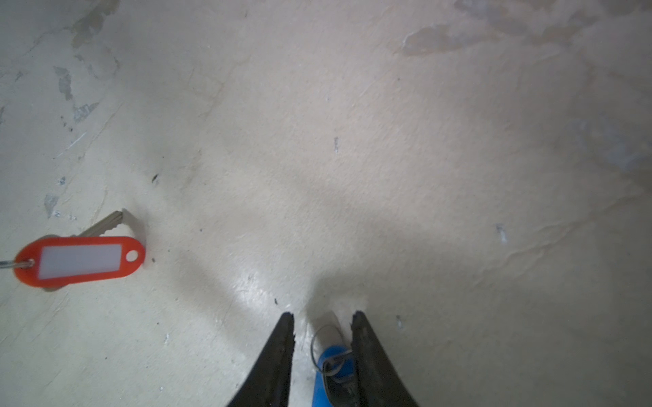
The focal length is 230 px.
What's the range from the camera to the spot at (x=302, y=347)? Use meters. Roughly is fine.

about 0.11 meters

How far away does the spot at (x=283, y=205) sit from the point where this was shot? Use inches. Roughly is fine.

about 5 inches

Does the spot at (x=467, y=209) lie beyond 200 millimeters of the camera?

nope

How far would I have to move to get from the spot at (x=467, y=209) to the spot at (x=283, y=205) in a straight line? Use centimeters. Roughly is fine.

about 8 centimeters

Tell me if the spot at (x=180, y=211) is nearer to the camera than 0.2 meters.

yep

